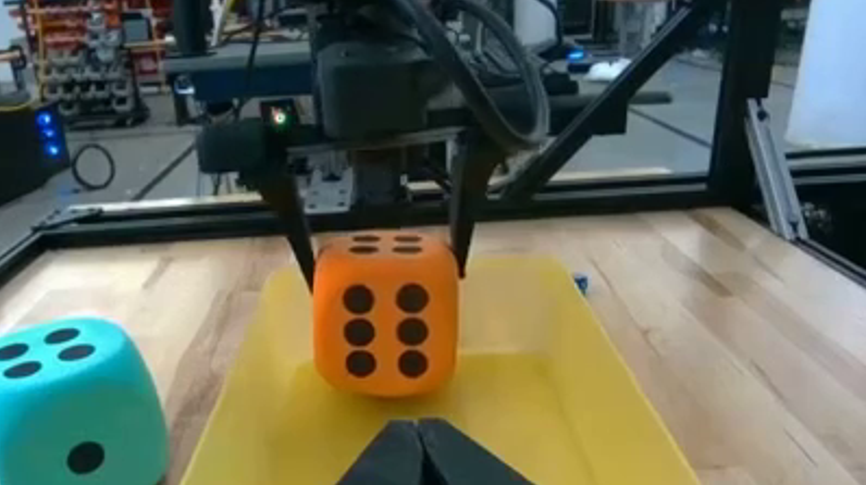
Counting pixel columns from the left edge, does the teal die at (59, 394) sit in a lower-numbered column than the orange die at (384, 272)? Answer: yes
If this picture were projected onto a translucent screen, which side would the teal die at (59, 394) be on for someone watching from behind it: left or right? Answer: right
Turn the image upside down: which of the teal die at (59, 394) or the orange die at (384, 272) would now appear higher? Answer: the teal die
